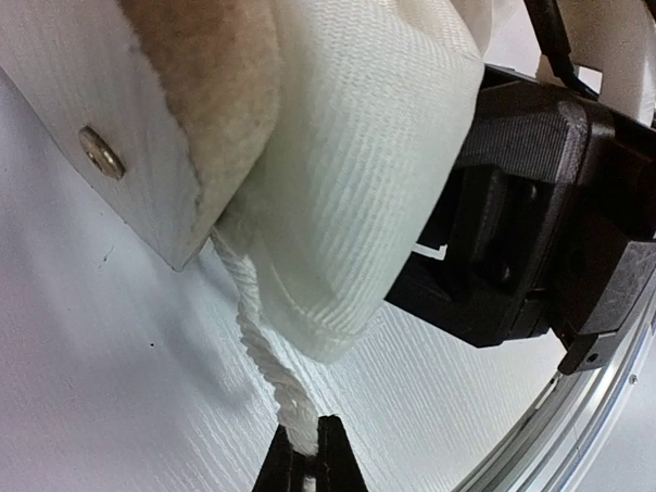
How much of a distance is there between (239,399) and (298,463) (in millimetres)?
87

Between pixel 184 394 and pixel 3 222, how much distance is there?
0.372 feet

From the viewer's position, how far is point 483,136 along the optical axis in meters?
0.07

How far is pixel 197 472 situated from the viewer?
139 mm

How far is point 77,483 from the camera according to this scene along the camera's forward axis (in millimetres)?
116

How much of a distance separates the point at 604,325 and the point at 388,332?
0.403ft

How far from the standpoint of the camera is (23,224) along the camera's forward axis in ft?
0.41

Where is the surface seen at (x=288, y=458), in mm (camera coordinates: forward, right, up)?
(72, -8, -47)

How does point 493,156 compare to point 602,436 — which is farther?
point 602,436

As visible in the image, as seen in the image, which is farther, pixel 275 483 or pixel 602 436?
pixel 602 436

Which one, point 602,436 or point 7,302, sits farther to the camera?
point 602,436

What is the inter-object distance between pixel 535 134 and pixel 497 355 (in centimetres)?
19.6

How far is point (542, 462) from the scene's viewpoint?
0.22 m

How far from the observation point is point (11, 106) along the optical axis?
0.410 ft

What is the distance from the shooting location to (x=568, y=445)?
232 millimetres

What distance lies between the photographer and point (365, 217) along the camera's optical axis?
0.187ft

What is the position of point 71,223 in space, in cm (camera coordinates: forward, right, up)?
(13.4, -11.1, 1.0)
